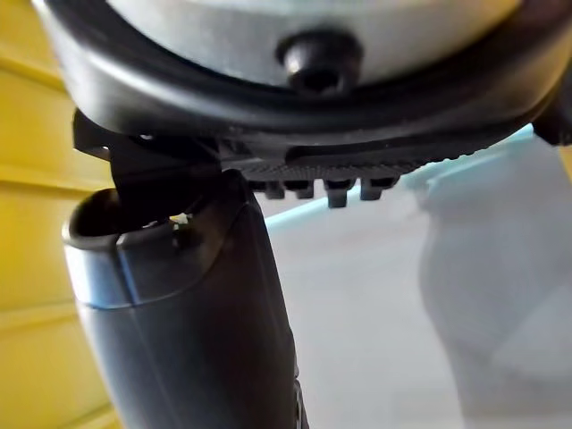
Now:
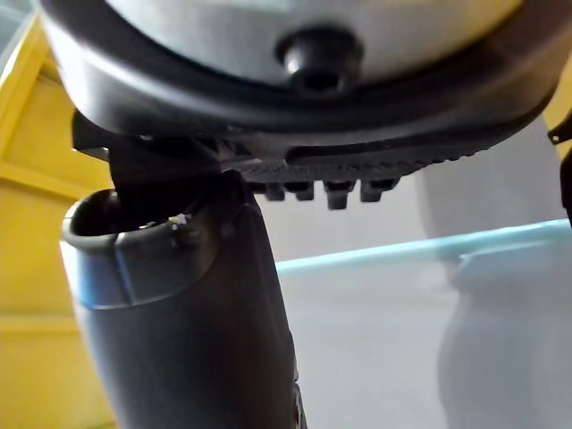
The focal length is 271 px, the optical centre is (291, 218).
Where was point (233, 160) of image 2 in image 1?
on the gripper
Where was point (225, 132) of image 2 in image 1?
on the gripper
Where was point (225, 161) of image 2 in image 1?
on the gripper
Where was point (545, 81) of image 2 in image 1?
on the gripper
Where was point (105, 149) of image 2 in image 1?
on the gripper
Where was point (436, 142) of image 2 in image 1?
on the gripper
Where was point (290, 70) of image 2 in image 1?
moved
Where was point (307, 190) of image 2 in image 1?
on the gripper
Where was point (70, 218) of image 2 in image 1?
on the gripper
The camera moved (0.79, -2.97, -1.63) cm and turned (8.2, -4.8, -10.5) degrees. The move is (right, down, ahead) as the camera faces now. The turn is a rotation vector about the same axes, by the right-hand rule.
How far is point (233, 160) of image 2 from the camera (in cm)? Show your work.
Match in image 1: it moves with the camera, so can't triangulate
Depth ≈ 7.2 cm
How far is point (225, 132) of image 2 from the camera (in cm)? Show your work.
Match in image 1: it moves with the camera, so can't triangulate
Depth ≈ 6.0 cm
